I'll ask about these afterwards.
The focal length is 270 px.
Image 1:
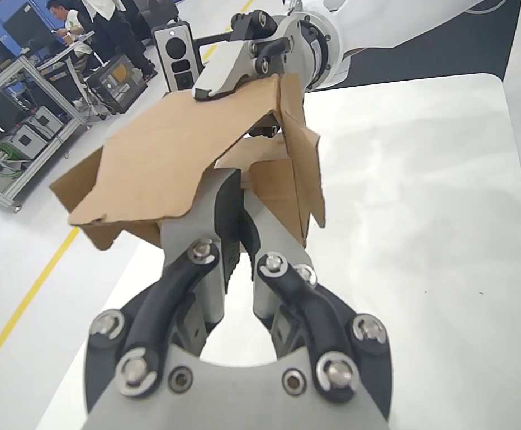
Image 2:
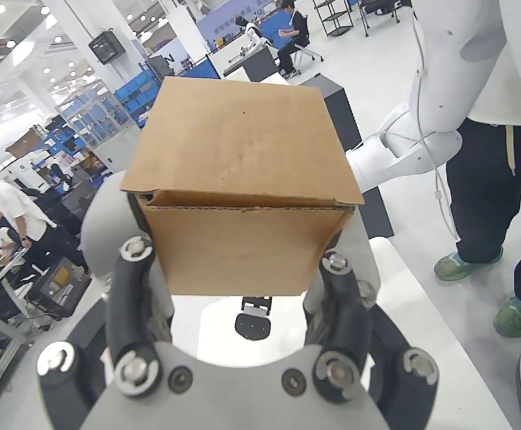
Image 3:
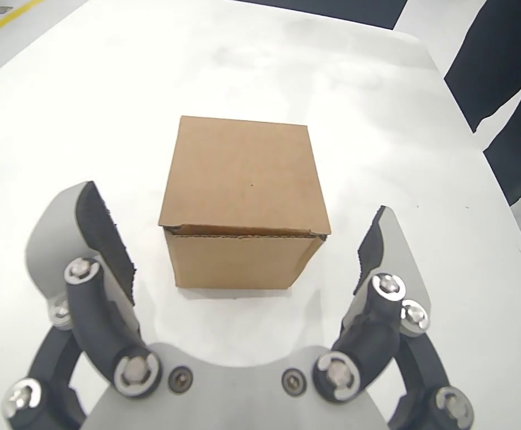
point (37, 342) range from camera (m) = 0.155
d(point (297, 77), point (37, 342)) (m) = 0.377
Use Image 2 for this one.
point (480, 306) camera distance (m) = 1.123
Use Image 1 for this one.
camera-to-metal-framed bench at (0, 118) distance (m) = 2.404
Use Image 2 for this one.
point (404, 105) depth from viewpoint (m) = 0.460
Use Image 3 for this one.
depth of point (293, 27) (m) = 0.425
